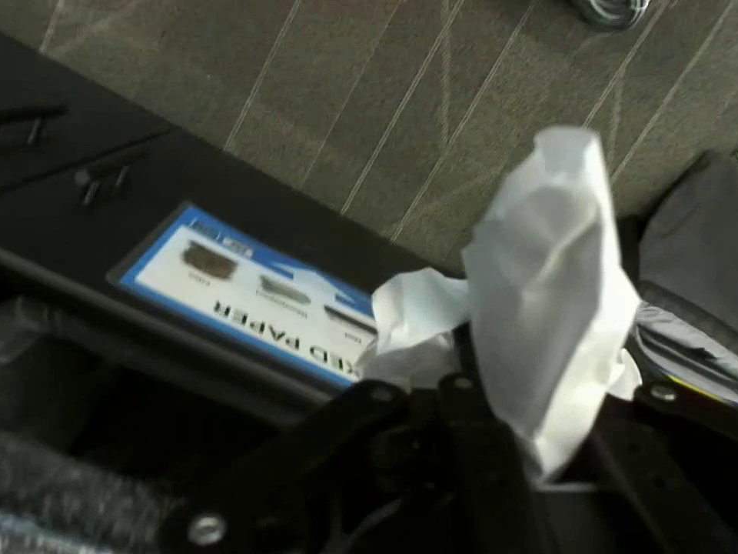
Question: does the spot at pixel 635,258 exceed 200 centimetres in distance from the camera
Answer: No

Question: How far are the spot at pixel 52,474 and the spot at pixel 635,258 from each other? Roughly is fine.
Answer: 98 centimetres

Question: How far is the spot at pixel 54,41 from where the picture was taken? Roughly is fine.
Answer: 88 centimetres

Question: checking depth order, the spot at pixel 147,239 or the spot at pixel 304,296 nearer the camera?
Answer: The spot at pixel 147,239

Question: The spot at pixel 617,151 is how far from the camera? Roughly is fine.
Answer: 102 centimetres

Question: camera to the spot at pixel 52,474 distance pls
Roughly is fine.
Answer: 19 centimetres

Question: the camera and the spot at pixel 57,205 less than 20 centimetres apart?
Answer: No

